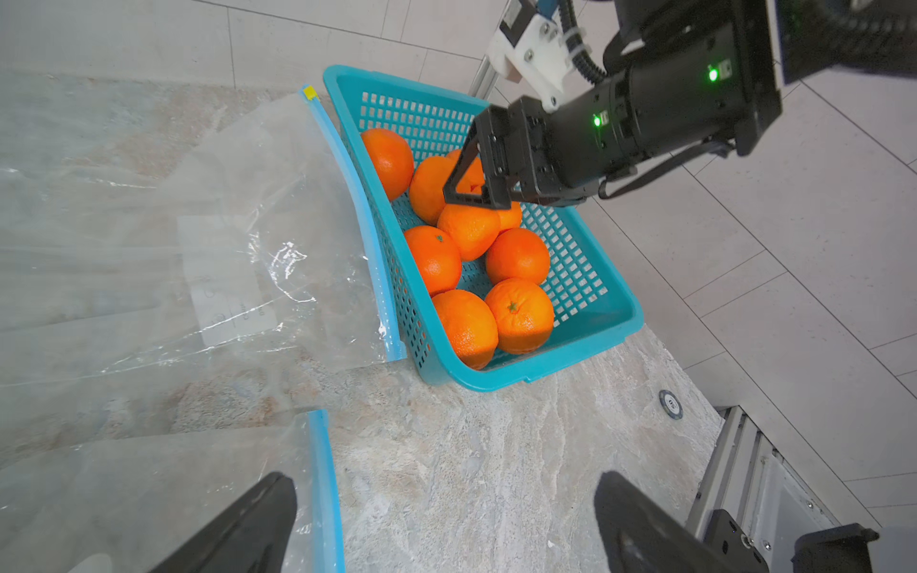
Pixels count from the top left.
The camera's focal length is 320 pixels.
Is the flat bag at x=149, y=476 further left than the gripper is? yes
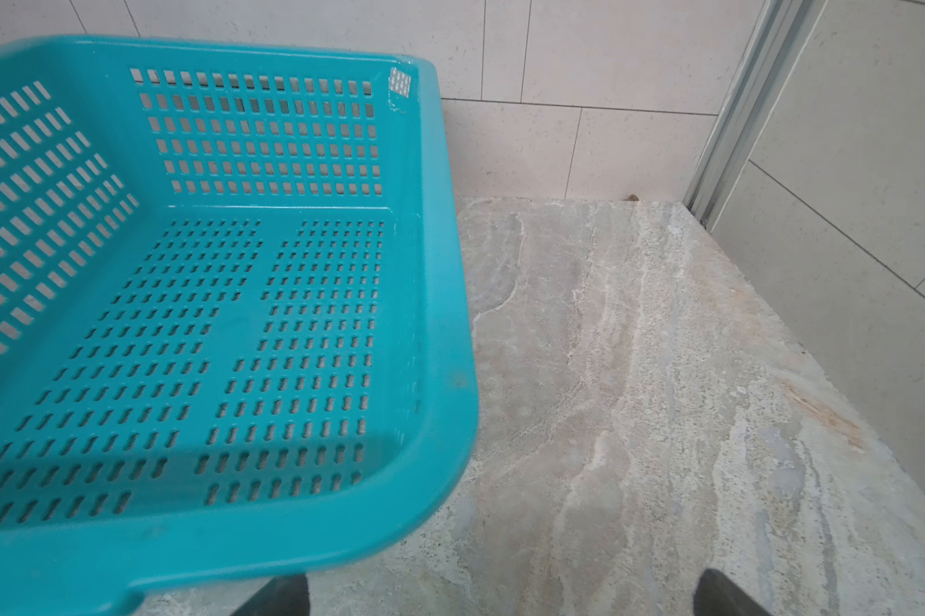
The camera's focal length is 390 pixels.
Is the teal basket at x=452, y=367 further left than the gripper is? yes
